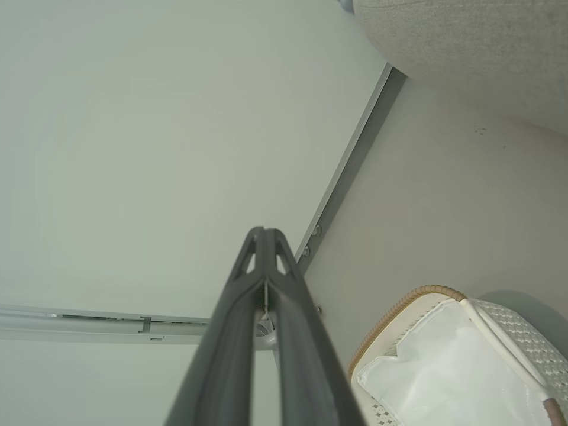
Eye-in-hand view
Q: Please report the distance between the lens and pixel (377, 88).
A: 69.2 centimetres
Q: Where along the depth axis is pixel (476, 36), counting from the camera?
A: 21.9 centimetres
Q: Would you say pixel (373, 361) or pixel (324, 34) is farther from the camera?
A: pixel (324, 34)
Q: Roughly how far is pixel (377, 88) from pixel (251, 102) in the actual scene?
A: 29.5 centimetres
Q: What's the camera's distance to pixel (141, 227)?
A: 73.3 centimetres
Q: Estimate depth: pixel (509, 189).
A: 47.6 centimetres
